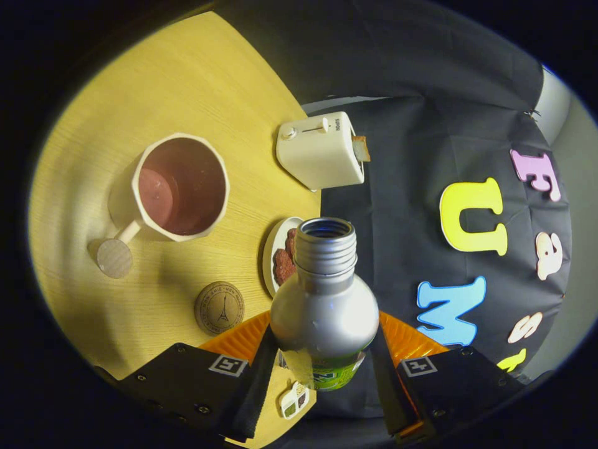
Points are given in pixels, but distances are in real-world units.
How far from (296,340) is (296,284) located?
0.115 ft

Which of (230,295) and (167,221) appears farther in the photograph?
(230,295)

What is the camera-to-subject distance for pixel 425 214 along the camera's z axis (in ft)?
1.959

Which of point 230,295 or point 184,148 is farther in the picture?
point 230,295

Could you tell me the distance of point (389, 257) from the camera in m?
0.620

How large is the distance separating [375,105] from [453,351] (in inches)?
39.65

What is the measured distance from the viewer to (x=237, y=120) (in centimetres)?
33.8

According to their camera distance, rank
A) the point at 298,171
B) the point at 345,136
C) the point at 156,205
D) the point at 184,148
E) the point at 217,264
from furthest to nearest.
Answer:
the point at 298,171 > the point at 345,136 > the point at 217,264 > the point at 156,205 > the point at 184,148

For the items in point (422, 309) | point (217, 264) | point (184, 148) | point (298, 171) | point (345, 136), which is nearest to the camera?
point (184, 148)

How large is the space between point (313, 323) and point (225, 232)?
9.69 inches

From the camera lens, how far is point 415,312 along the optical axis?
1.810ft

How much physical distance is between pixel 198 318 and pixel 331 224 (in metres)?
0.232

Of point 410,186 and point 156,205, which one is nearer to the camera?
point 156,205

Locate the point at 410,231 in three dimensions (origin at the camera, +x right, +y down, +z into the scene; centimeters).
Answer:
(37.1, 2.3, 60.8)

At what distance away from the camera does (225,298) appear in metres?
0.256

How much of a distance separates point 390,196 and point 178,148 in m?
0.665

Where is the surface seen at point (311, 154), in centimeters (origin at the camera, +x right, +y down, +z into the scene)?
(2.3, -16.9, 40.5)

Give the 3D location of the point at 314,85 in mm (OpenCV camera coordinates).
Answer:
(39, -706, 698)

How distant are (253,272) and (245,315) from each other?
0.084m

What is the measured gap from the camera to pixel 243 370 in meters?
0.063

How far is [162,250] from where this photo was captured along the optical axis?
0.193 metres

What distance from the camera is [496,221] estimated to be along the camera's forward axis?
19.09 inches

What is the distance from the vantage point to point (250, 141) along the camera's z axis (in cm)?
37.4
